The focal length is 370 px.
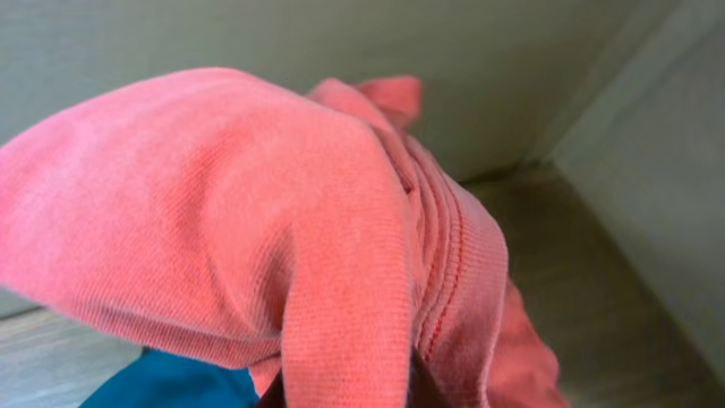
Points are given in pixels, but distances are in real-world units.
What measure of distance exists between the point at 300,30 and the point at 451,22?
10.0 centimetres

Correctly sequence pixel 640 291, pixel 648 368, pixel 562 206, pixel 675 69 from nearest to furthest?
pixel 675 69 → pixel 648 368 → pixel 640 291 → pixel 562 206

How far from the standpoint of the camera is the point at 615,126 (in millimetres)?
375

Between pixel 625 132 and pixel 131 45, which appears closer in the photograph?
pixel 131 45

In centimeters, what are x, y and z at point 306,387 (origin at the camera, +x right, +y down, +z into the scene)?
(-0.9, 3.0, 6.0)

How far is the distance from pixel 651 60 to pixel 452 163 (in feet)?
0.633

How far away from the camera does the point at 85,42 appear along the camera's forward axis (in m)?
0.175

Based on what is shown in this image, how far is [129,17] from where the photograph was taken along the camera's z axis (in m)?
0.172

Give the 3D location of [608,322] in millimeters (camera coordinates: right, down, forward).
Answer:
(250, 119, 364)

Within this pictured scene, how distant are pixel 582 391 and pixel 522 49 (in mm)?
305

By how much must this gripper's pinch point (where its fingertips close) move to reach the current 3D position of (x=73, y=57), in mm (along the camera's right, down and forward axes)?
(-141, -107, 85)

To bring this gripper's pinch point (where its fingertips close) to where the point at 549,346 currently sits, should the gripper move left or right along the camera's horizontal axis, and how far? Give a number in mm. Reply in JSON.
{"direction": "right", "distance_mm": 185}

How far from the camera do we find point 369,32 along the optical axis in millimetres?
224

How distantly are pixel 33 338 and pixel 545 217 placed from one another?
562 mm

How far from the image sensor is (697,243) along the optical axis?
1.092ft

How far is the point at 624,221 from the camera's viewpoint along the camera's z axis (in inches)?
15.60

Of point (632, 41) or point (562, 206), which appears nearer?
point (632, 41)

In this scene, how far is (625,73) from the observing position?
1.111ft

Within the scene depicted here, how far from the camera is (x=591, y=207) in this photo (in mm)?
430

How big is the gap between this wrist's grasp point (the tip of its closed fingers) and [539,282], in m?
0.351

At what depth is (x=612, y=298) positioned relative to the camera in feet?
1.234

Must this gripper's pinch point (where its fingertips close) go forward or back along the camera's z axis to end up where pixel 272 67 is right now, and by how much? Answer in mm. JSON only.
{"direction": "forward", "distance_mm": 128}

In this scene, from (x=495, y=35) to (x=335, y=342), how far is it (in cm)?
26.7

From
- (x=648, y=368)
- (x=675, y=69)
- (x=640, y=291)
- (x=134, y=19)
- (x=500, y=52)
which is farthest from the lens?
(x=640, y=291)

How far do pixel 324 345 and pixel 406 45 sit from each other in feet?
0.738

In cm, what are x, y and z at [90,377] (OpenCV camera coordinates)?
(-25.6, 16.7, 34.7)

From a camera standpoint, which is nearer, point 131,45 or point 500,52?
point 131,45
